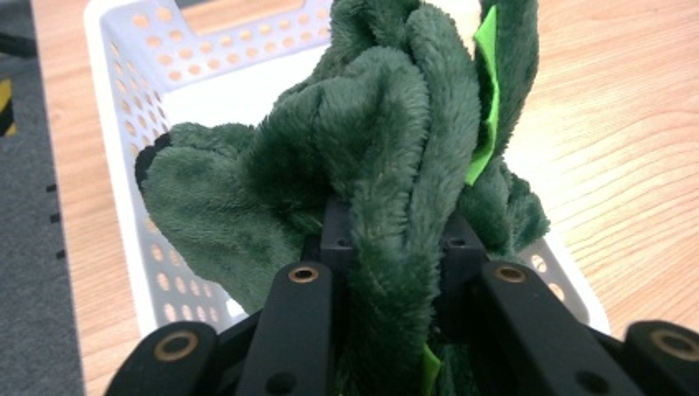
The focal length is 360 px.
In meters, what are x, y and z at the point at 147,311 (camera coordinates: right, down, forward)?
(-0.080, 0.044, 0.140)

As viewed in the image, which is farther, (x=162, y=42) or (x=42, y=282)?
(x=42, y=282)

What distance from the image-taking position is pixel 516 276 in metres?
0.071

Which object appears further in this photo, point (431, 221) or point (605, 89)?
point (605, 89)

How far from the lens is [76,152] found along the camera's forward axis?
0.814ft

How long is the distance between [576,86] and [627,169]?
7.3 centimetres

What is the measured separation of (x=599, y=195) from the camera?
0.797 feet

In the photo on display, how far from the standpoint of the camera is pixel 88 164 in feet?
0.804

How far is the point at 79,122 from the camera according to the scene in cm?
25.6

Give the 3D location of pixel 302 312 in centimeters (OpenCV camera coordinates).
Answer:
(-0.8, 2.0, 6.1)

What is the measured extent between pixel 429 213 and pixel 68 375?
3.240 ft

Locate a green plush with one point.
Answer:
(363,157)

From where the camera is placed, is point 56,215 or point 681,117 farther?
point 56,215

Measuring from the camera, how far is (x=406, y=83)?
7.1 centimetres

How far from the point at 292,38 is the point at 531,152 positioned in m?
0.191

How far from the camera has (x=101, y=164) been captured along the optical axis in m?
0.245

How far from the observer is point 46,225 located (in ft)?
2.775

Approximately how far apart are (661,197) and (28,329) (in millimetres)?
1096
